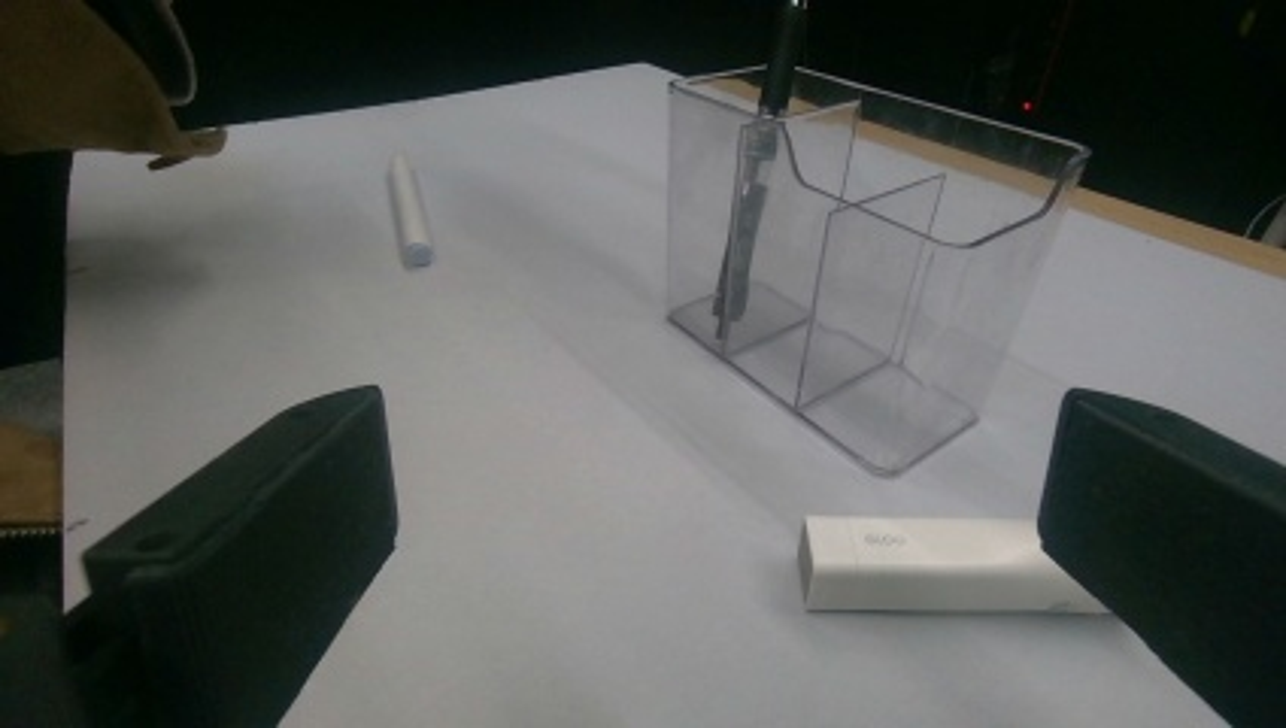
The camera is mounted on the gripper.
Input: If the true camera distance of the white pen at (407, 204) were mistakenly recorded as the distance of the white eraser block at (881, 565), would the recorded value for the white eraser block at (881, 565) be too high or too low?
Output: too high
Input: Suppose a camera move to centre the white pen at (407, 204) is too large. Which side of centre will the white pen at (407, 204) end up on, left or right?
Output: right
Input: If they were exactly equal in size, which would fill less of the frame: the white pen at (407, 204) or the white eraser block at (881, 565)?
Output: the white pen
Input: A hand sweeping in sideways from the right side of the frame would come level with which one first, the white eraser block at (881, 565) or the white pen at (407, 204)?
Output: the white eraser block
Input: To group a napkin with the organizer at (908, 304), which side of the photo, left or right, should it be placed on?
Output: right
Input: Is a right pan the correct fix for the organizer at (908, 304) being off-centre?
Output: yes
